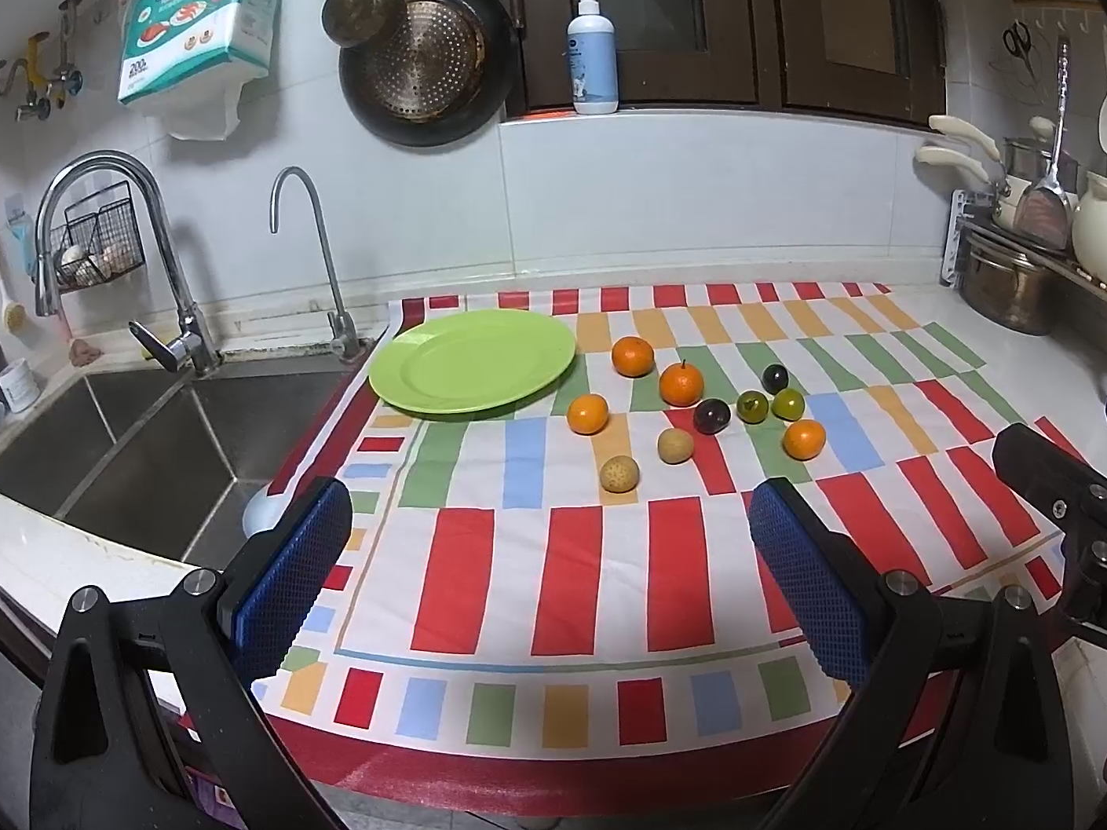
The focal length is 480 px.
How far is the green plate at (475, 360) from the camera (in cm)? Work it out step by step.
Actual span ≈ 21.6 cm
Edge pixels: (369, 381), (574, 342)
Apparent span = sqrt((574 - 369)^2 + (381 - 342)^2) = 209 px
Depth = focal length * actual span / apparent span = 480 * 21.6 / 209 = 49.6 cm
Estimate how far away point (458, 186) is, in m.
0.59
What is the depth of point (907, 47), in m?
0.52
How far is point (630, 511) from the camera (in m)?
0.31
